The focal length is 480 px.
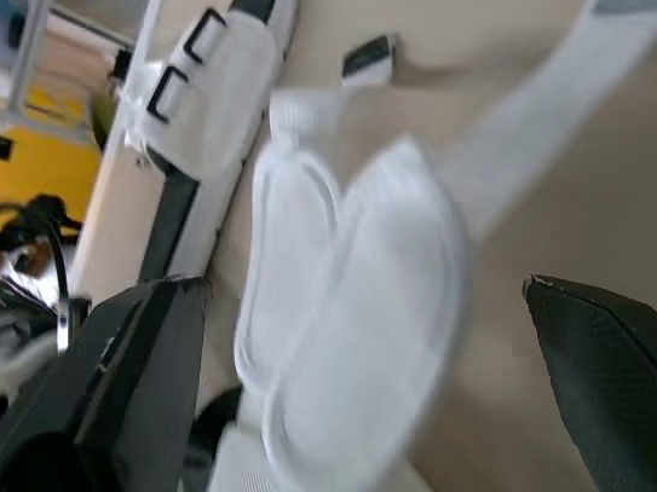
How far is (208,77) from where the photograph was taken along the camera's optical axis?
1.023 ft

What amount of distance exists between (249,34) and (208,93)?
4.9 cm

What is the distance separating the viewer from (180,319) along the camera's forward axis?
0.080 meters

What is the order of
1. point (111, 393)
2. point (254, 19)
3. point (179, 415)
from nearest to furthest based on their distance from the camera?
point (111, 393), point (179, 415), point (254, 19)

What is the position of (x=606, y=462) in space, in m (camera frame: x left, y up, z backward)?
(-0.043, -0.033, -0.074)

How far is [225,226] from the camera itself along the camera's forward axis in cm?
33.7

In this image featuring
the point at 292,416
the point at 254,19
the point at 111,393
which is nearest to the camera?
the point at 111,393

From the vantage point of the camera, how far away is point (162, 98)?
30.1cm

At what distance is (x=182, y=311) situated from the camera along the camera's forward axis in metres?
0.081

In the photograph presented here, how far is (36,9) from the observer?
101.9cm

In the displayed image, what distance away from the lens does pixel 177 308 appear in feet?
0.258

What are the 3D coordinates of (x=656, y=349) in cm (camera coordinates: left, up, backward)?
(-4.5, -1.4, -6.5)

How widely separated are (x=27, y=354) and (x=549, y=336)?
0.739ft

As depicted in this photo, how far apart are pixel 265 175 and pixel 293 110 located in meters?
0.025

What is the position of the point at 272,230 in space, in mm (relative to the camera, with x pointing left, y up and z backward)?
(20, 6, -170)

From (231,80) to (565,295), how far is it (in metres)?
0.280

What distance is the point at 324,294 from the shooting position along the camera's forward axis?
0.436ft

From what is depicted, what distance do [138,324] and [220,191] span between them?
275 mm

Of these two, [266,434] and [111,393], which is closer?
[111,393]

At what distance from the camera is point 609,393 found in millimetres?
73

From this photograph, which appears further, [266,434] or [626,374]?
[266,434]

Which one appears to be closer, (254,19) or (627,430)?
(627,430)

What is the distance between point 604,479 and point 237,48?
0.310 m
